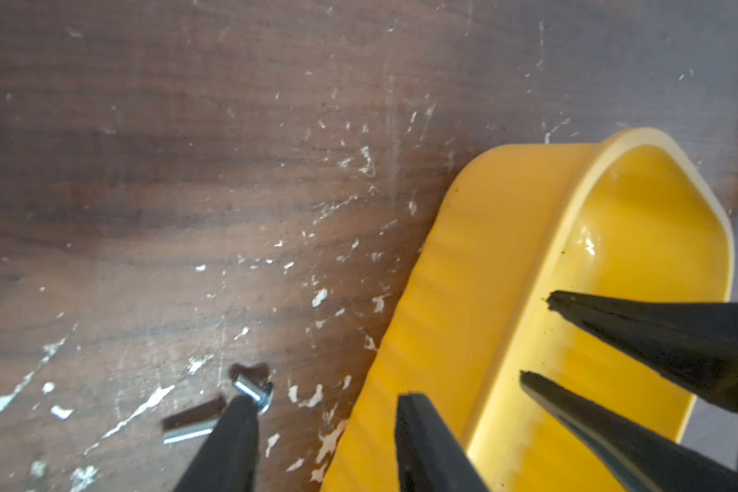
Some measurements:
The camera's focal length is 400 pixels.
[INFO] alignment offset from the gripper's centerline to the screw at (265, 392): left 0.022 meters and down 0.046 meters
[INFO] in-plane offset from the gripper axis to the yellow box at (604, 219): right 0.161 meters and down 0.029 meters
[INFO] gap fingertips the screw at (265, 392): 0.066 meters
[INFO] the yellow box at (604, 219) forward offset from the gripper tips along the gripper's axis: 0.133 meters
